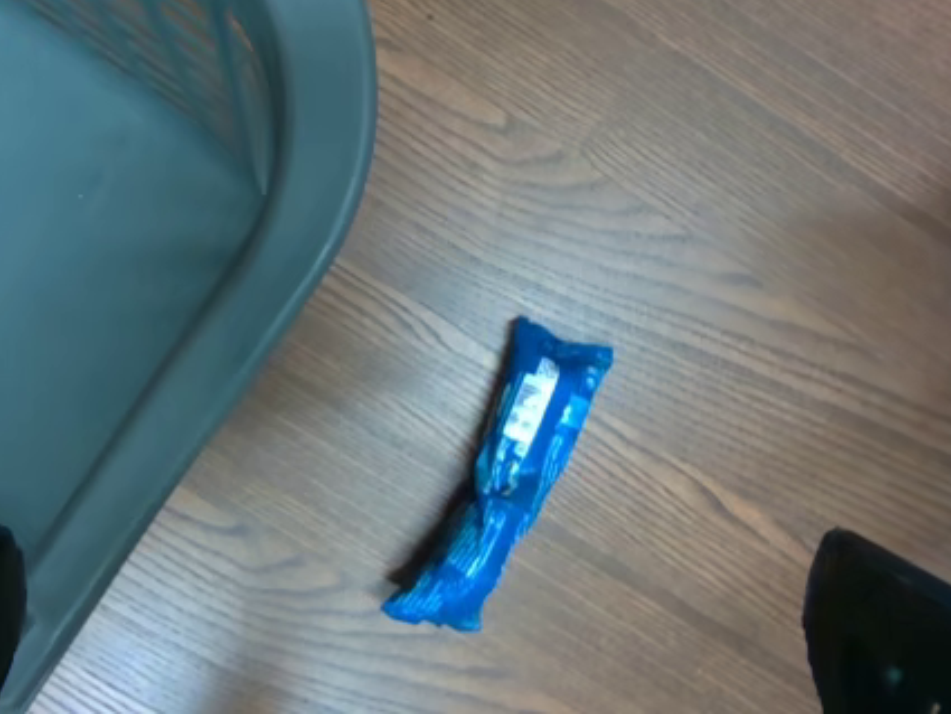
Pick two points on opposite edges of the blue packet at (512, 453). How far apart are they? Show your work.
Real span ≈ 17.8 cm
Edges: (434, 622), (563, 344)
Apparent span = √((563 - 434)² + (622 - 344)²) = 306 px
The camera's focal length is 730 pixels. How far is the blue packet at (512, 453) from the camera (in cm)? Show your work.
Depth = focal length · real span / apparent span = 730 · 17.8 / 306 = 42.5 cm
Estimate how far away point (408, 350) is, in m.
0.43
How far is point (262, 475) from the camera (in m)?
0.43
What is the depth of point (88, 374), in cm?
40.5
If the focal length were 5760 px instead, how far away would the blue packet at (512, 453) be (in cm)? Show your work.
Depth = focal length · real span / apparent span = 5760 · 17.8 / 306 = 335.1 cm
